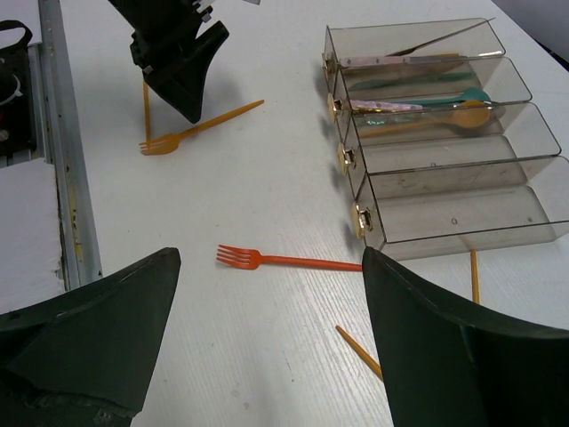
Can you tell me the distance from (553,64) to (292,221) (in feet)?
1.572

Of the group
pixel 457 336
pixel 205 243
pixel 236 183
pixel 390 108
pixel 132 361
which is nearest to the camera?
pixel 457 336

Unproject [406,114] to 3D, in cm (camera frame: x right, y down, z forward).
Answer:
(16.3, -13.9, 46.2)

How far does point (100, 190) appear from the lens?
42.6 centimetres

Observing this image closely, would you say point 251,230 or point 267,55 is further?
point 267,55

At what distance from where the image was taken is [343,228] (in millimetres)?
403

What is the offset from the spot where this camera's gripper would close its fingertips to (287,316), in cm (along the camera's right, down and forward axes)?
(0.9, 8.4, 20.9)

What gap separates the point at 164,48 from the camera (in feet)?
1.157

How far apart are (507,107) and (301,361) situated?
14.99 inches

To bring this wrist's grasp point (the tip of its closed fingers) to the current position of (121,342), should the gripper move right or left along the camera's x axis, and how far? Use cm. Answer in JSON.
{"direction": "left", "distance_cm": 4.0}

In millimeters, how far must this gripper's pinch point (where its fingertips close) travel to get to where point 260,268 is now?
235

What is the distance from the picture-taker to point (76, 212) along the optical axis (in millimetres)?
417

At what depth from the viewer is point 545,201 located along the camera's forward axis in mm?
408

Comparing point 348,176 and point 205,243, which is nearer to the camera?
point 205,243

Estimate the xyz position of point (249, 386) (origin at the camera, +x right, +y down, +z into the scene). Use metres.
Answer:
(-0.034, 0.159, 0.328)

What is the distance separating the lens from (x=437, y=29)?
48.2cm

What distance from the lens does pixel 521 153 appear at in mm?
436

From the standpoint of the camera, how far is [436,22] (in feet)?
1.555

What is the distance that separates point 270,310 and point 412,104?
339 millimetres

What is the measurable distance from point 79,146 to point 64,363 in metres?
0.465

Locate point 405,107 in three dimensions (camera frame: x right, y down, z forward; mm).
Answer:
(163, -150, 468)

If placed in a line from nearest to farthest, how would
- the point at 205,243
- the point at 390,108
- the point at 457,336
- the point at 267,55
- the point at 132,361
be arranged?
the point at 457,336 → the point at 132,361 → the point at 205,243 → the point at 390,108 → the point at 267,55

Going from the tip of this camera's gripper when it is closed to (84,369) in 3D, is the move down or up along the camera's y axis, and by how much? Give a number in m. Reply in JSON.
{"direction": "down", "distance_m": 0.019}

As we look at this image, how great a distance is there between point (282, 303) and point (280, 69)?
0.349m

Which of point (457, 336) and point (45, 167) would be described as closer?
point (457, 336)

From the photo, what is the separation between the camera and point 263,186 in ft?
1.405
